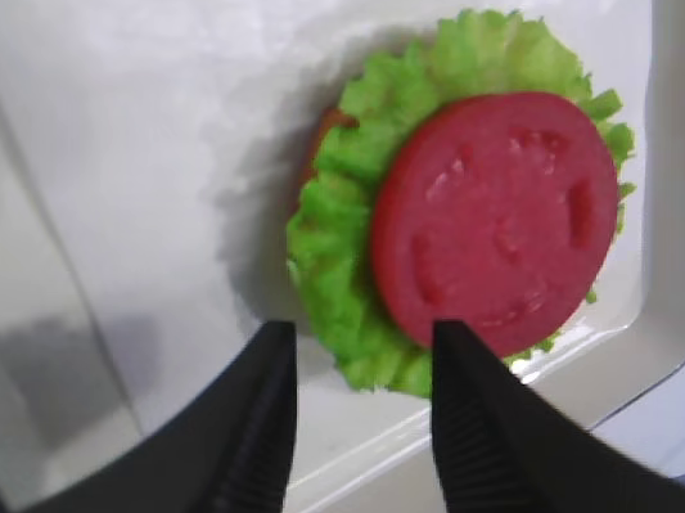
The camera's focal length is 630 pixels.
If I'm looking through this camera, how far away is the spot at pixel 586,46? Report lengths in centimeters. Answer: 20.4
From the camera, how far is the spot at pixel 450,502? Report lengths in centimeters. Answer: 10.7
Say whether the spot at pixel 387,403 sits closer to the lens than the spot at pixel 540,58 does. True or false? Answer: false
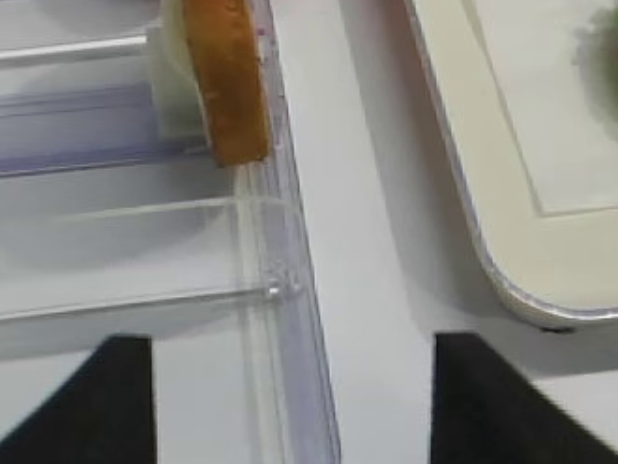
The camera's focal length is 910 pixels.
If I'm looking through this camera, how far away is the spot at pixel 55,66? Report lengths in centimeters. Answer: 36.9
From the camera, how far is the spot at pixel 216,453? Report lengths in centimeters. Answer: 28.8
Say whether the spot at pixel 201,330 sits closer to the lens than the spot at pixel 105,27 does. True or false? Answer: true
